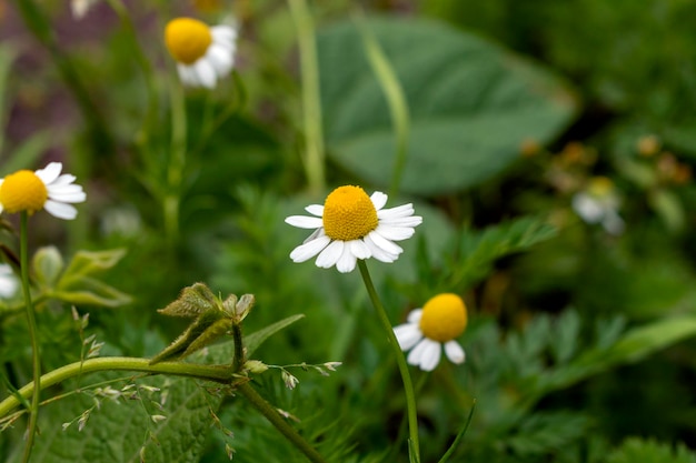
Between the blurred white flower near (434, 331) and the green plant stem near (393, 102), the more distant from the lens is the green plant stem.
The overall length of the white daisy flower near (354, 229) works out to 0.7 inches.
